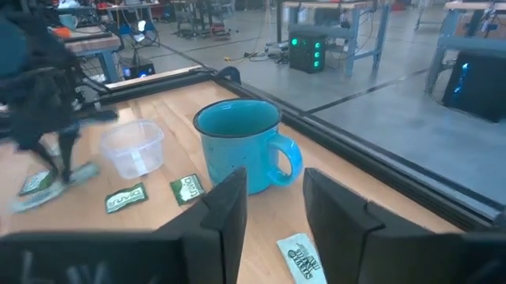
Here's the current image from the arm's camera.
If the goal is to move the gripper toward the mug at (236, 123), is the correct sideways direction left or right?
left

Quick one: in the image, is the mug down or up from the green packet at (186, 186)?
up

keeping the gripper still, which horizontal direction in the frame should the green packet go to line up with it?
right

